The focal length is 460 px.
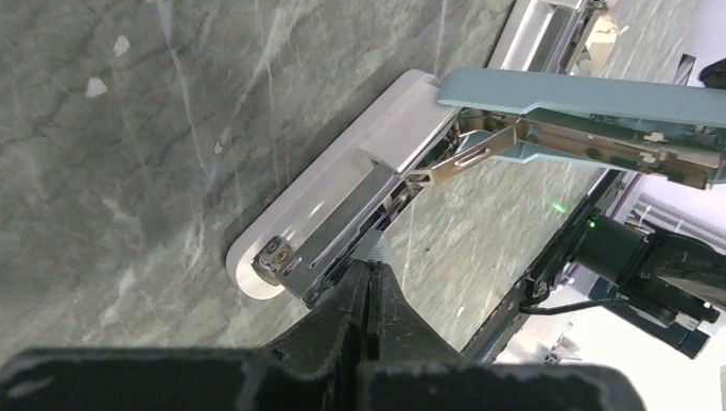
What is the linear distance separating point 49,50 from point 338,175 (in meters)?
0.086

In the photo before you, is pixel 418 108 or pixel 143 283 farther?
pixel 418 108

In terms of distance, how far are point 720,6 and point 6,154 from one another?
667mm

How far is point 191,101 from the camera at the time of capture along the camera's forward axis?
123mm

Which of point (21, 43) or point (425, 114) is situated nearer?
point (21, 43)

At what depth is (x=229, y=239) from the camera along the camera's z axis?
0.154 metres

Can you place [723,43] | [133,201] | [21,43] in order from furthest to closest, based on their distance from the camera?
[723,43] → [133,201] → [21,43]

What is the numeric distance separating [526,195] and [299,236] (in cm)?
24.1

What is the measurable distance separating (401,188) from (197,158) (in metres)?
0.066

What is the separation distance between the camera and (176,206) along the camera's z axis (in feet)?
0.438

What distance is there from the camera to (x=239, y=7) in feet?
0.394

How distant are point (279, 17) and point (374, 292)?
79 millimetres

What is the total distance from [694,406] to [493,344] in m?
1.016

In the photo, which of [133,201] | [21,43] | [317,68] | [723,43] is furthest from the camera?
[723,43]

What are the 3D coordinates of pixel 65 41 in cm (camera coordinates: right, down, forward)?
(-6.1, -3.3, 9.8)

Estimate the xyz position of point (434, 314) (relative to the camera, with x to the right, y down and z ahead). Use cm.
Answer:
(5.1, 7.7, 32.0)

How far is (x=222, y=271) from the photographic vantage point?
158 mm

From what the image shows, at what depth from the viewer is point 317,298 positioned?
0.150m

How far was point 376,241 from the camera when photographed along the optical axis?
0.501 feet

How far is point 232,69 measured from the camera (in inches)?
4.98

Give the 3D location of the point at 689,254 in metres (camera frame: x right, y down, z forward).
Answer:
(0.312, 0.047, 0.414)

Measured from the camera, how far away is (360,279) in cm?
12.3

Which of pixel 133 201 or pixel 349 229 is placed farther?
pixel 349 229
